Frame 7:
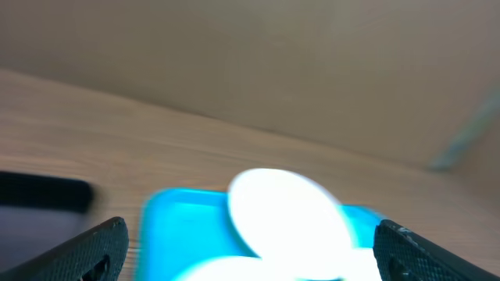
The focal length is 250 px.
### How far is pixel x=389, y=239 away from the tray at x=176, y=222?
around 27.6 centimeters

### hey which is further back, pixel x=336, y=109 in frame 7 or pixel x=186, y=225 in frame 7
pixel x=336, y=109 in frame 7

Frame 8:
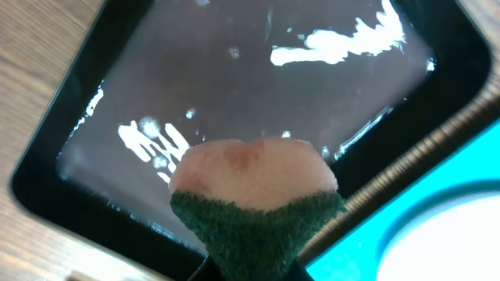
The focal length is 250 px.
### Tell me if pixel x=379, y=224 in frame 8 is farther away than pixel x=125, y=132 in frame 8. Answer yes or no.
yes

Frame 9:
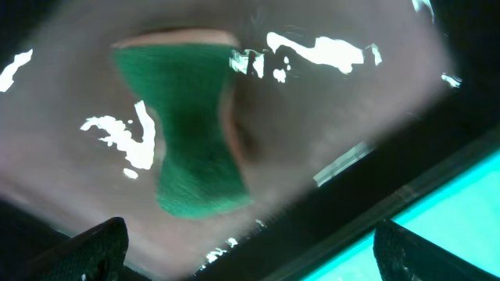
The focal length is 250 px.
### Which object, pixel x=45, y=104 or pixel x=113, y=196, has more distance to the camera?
pixel x=113, y=196

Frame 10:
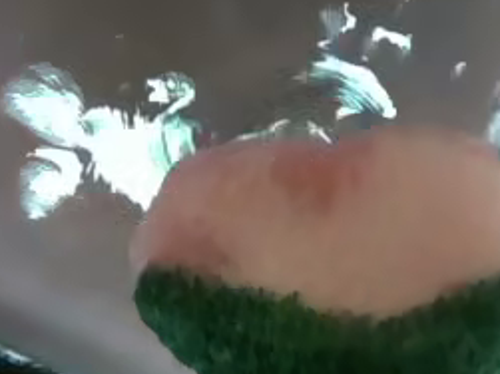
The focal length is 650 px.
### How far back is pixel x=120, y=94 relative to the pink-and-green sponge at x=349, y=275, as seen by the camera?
around 10.1 centimeters

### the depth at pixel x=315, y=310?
around 6.9 centimeters

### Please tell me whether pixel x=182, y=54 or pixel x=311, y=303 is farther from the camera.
pixel x=182, y=54

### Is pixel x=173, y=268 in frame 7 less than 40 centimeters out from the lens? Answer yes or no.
yes

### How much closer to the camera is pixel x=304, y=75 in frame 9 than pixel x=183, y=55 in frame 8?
2.7 centimeters

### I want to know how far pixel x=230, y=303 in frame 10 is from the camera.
around 7.3 centimeters

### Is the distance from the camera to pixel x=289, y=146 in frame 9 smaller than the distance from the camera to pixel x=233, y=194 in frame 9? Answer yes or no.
no

